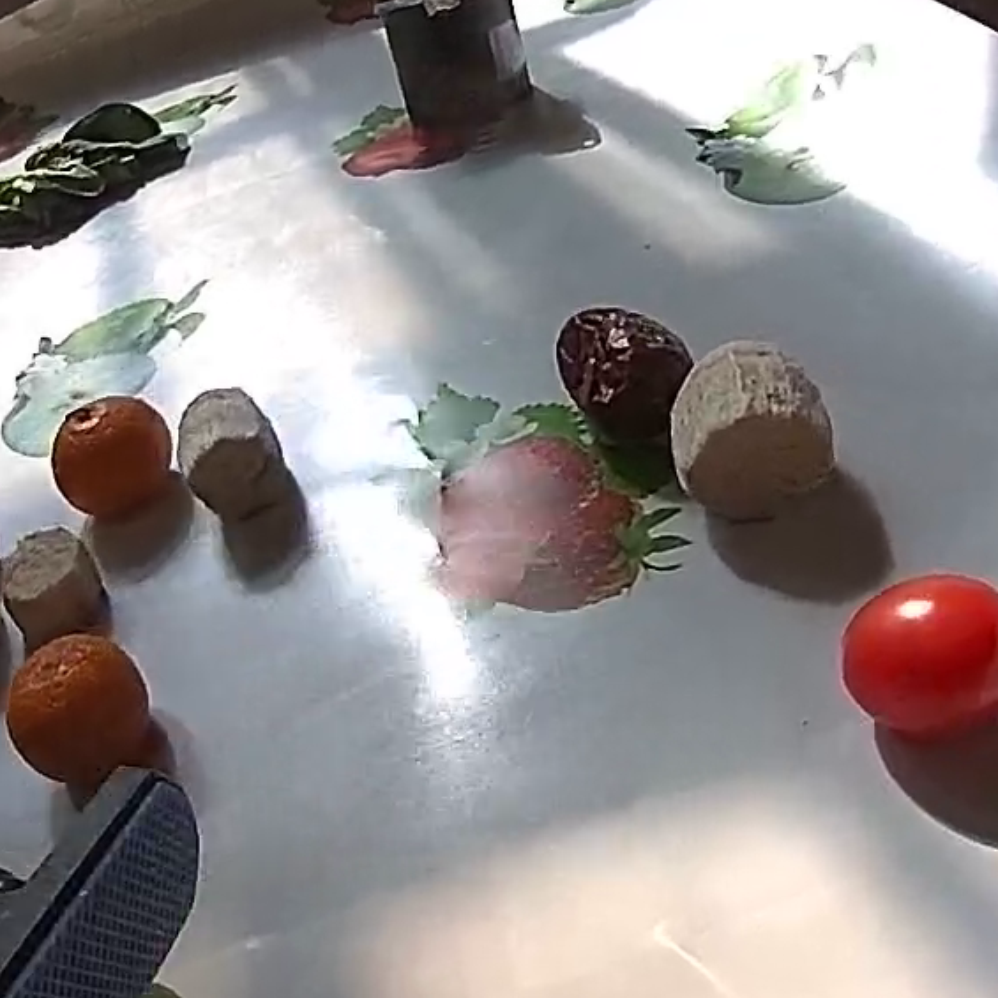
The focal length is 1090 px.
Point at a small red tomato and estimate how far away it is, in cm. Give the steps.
Location: (931, 649)
Edges: (908, 579), (957, 727)
Apparent span = sqrt((957 - 908)^2 + (727 - 579)^2) = 156 px
Actual span ≈ 2.6 cm
Depth = focal length * actual span / apparent span = 1090 * 2.6 / 156 = 18.2 cm
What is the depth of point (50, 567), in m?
0.24
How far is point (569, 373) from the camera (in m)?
0.27
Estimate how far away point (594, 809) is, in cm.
18.8
